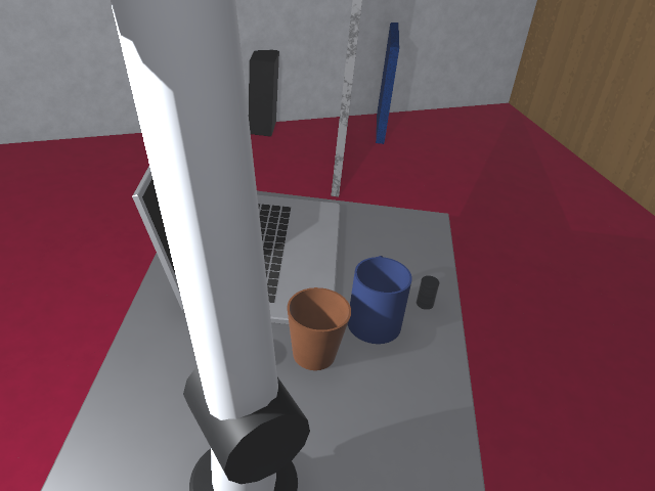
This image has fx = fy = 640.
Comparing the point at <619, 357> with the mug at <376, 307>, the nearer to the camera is the mug at <376, 307>.
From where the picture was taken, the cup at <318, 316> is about 90.8 centimetres away.
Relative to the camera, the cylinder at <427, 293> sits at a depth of 98.4 centimetres.
